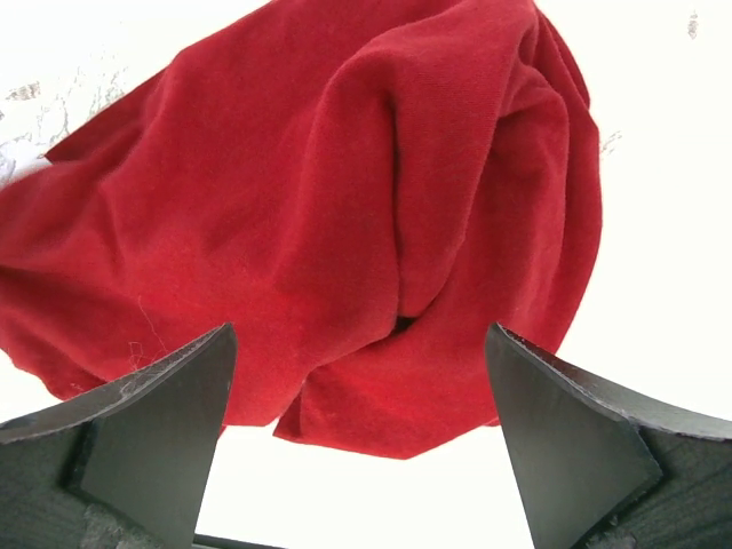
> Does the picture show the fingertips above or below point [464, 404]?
above
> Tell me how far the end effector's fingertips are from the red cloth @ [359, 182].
6 centimetres
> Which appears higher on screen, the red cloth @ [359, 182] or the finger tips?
the red cloth @ [359, 182]
